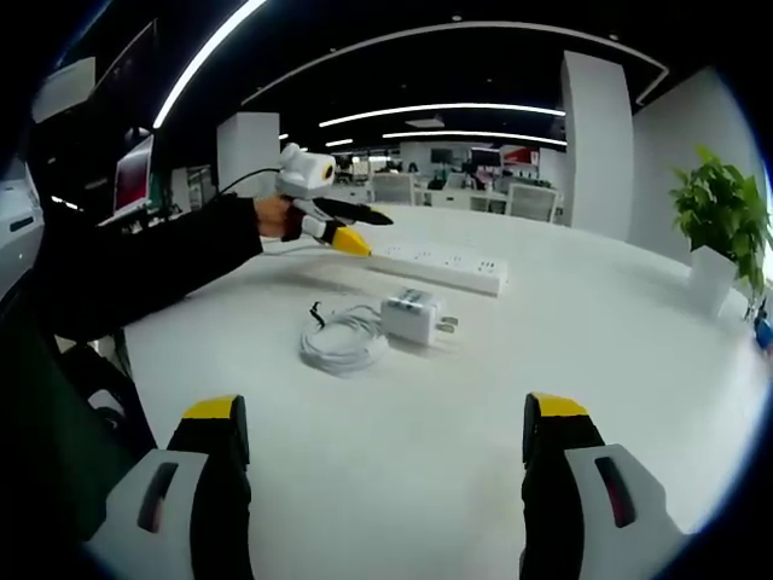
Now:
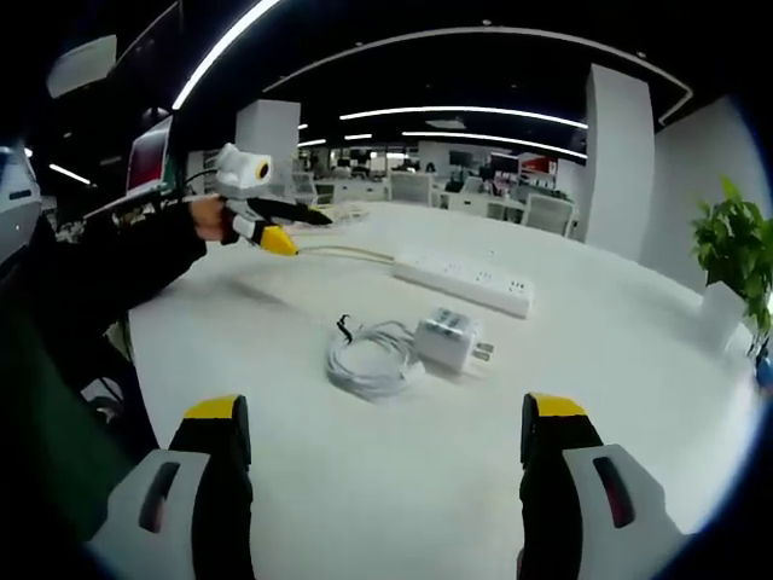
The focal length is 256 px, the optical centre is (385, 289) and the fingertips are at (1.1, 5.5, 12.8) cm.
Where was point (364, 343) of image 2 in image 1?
[336, 327]
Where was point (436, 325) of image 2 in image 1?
[398, 302]
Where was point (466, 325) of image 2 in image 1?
[427, 300]
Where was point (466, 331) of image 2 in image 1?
[427, 305]
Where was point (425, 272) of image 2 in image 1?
[397, 261]
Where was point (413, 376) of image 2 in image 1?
[377, 349]
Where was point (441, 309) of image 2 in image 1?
[405, 288]
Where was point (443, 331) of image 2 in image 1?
[405, 307]
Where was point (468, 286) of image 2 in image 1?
[439, 271]
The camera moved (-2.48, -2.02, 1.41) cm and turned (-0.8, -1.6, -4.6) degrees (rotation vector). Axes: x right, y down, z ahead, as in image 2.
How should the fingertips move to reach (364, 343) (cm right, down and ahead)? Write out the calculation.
Same point in image 1: (336, 327)
Lens distortion: small
Without the rotation = (336, 327) rotated by (0.8, 1.6, 4.6) degrees = (341, 319)
Parallax in y = 319 - 343 = -24 px
Pixels from centre = 319 - 289 = 30 px
Depth = (focal length · move down - pixels from centre · move ahead) / parallax = (256 · (-2.02) - 30 · 1.41) / (-24) = (-517.12 - 42.3) / (-24) = -559.42 / (-24) = 23.3 cm
Right of the camera = (x - centre x) · depth / focal length = (364 - 385) · 23.3 / 256 = -1.9 cm
Down from the camera = (y - centre y) · depth / focal length = (343 - 289) · 23.3 / 256 = 4.9 cm
Offset = (right, down, depth) - fingertips = (-1.9, 4.9, 23.3) - (1.1, 5.5, 12.8) = (-3.0, -0.6, 10.5) cm
Would the fingertips close on that exact spot? no
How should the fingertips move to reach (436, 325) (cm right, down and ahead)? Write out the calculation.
Same point in image 1: (398, 302)
Lens distortion: small
Without the rotation = (398, 302) rotated by (0.8, 1.6, 4.6) degrees = (404, 300)
Parallax in x = 404 - 436 = -32 px
Pixels from centre = 404 - 385 = 19 px
Depth = (focal length · move right - pixels from centre · move ahead) / parallax = (256 · (-2.48) - 19 · 1.41) / (-32) = (-634.88 - 26.79) / (-32) = -661.67 / (-32) = 20.7 cm
Right of the camera = (x - centre x) · depth / focal length = (436 - 385) · 20.7 / 256 = 4.1 cm
Down from the camera = (y - centre y) · depth / focal length = (325 - 289) · 20.7 / 256 = 2.9 cm
Offset = (right, down, depth) - fingertips = (4.1, 2.9, 20.7) - (1.1, 5.5, 12.8) = (3.0, -2.6, 7.9) cm
Would the fingertips close on that exact spot? no
